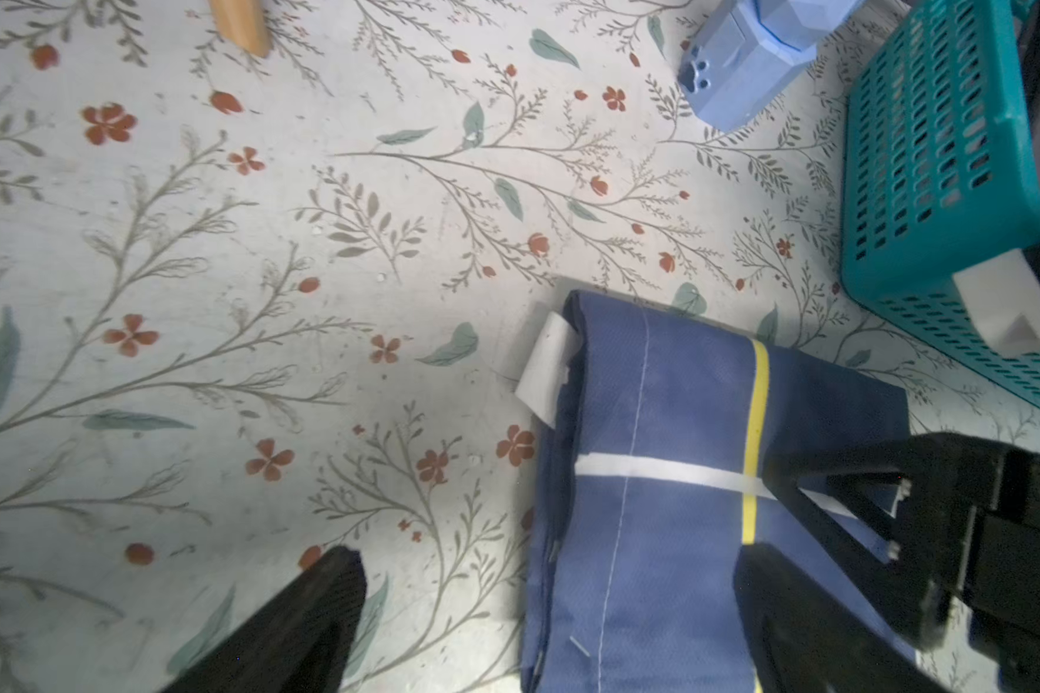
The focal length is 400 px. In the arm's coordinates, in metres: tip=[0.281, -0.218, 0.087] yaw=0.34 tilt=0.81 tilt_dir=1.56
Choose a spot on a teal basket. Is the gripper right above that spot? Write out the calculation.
Teal basket: pixel (943, 202)
Where the gripper would land: (481, 518)
Error right in the image: about 0.224 m
Error up in the image: about 0.142 m
Image right, in the arm's axes = (cos(yaw), sin(yaw)) = (cos(0.34), sin(0.34)) = (0.943, 0.333)
Image up, in the arm's axes = (-sin(yaw), cos(yaw)) = (-0.333, 0.943)
Move = error right * image right + error up * image up = 0.224 * (0.943, 0.333) + 0.142 * (-0.333, 0.943) = (0.164, 0.208) m
Goal = tip + move = (0.281, -0.218) + (0.164, 0.208) = (0.445, -0.010) m
Length of the move = sqrt(0.164^2 + 0.208^2) = 0.265 m
Lined up (within 0.02 m)? 0.265 >= 0.02, so no
